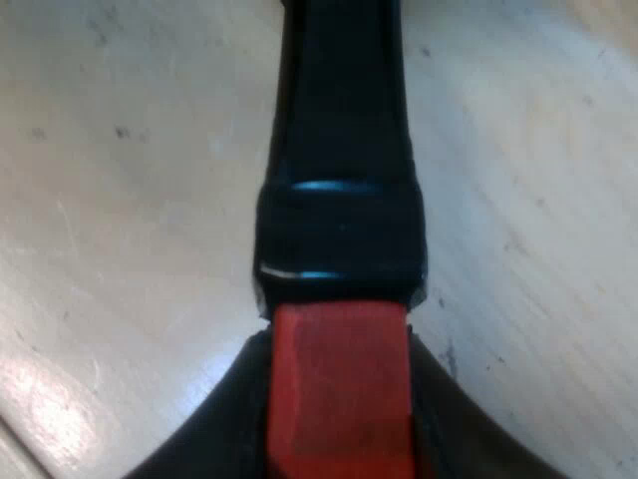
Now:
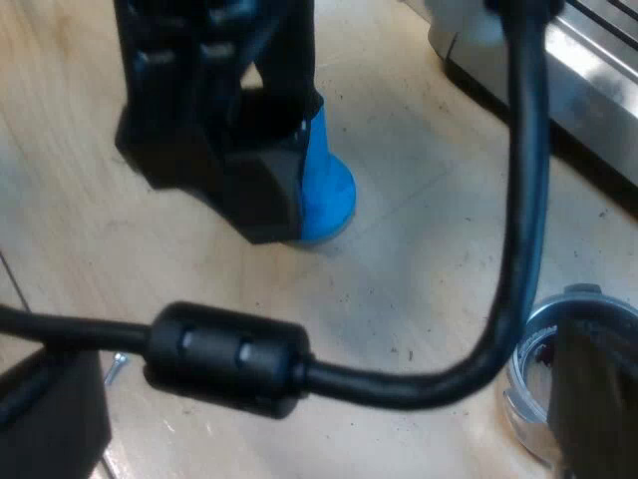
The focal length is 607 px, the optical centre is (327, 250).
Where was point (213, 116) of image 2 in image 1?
moved
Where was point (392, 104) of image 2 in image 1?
out of view
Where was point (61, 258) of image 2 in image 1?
out of view
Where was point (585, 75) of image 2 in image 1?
out of view
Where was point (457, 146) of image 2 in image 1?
out of view
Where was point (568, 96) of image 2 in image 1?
out of view
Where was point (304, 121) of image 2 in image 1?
moved
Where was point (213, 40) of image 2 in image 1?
moved
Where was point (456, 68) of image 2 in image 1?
out of view
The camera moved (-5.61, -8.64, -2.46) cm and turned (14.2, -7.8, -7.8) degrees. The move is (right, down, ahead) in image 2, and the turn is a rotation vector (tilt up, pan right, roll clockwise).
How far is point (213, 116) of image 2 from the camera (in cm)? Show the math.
Match in image 1: it moved, so can't triangulate
Depth by eye ≈ 15.1 cm
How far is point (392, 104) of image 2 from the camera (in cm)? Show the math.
Match in image 1: out of view, so can't triangulate
Depth by eye ≈ 32.9 cm
